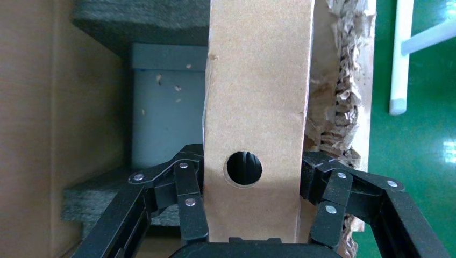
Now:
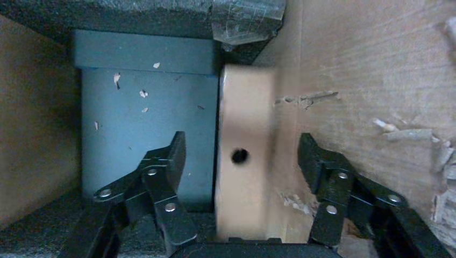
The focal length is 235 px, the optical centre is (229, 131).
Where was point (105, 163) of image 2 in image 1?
[148, 140]
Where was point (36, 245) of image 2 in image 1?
[108, 189]
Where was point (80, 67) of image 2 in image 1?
[134, 69]
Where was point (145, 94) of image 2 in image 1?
[179, 88]
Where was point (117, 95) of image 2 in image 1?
[158, 89]
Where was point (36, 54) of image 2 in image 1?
[105, 61]
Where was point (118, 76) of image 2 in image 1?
[160, 76]
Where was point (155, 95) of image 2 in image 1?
[186, 89]
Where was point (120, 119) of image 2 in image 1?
[161, 107]
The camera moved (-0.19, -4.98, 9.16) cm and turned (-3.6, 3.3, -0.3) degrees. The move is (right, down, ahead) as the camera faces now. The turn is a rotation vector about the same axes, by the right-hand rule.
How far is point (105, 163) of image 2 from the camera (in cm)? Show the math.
Same point in image 1: (148, 140)
Lens distortion: small
Without the rotation = (148, 140) rotated by (3.6, -3.3, 0.3) degrees = (133, 125)
Disparity in y = 125 - 163 = -38 px
Pixels from centre = 125 - 131 = -6 px
Depth = (focal length * move down - pixels from centre * move ahead) / disparity = (235 * (-4.98) - (-6) * 9.16) / (-38) = (-1170.3 - (-54.96)) / (-38) = -1115.34 / (-38) = 29.4 cm
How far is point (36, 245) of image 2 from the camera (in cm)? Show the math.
Same point in image 1: (108, 189)
Lens distortion: small
Without the rotation = (108, 189) rotated by (3.6, -3.3, 0.3) degrees = (92, 174)
Disparity in y = 174 - 245 = -71 px
Pixels from centre = 174 - 131 = 43 px
Depth = (focal length * move down - pixels from centre * move ahead) / disparity = (235 * (-4.98) - 43 * 9.16) / (-71) = (-1170.3 - 393.88) / (-71) = -1564.18 / (-71) = 22.0 cm
